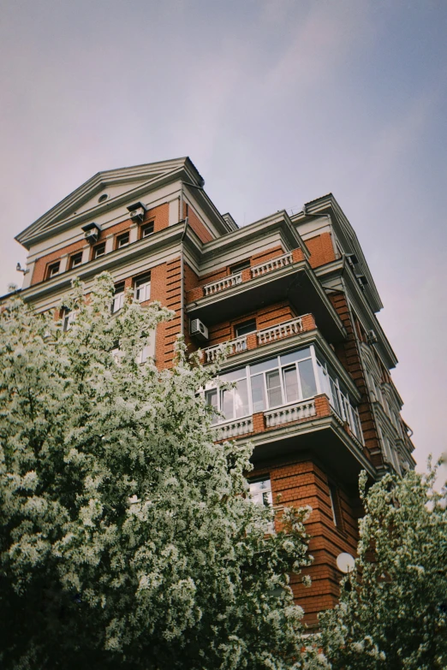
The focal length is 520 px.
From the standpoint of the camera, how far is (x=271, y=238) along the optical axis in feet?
77.5

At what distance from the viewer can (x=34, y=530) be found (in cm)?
770

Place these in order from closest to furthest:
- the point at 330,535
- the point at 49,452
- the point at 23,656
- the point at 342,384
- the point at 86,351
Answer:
the point at 23,656 → the point at 49,452 → the point at 86,351 → the point at 330,535 → the point at 342,384

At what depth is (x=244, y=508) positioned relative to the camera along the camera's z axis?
35.1ft

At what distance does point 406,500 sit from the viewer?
11992mm

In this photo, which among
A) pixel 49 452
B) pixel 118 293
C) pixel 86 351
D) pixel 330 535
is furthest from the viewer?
pixel 118 293

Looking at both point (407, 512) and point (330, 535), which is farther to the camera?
point (330, 535)

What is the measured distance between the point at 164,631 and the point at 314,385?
428 inches

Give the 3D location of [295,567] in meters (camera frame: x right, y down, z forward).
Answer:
(1.54, 5.02, 11.27)

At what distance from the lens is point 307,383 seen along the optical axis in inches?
693

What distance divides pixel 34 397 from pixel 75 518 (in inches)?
81.4

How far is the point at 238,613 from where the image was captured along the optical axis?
8.52 metres

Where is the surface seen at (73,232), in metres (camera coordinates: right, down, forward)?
(-8.29, -5.67, 28.84)

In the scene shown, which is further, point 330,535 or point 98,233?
point 98,233

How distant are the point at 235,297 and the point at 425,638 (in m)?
14.2

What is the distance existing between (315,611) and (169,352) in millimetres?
10280

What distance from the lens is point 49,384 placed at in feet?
29.0

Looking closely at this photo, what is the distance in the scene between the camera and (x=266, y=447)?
1661 cm

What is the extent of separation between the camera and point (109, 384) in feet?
30.1

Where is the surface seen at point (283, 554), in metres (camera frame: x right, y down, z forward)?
(1.34, 4.86, 11.58)

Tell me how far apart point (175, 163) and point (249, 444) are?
19.2 metres

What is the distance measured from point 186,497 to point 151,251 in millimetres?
17000

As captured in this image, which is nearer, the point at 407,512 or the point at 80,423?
the point at 80,423
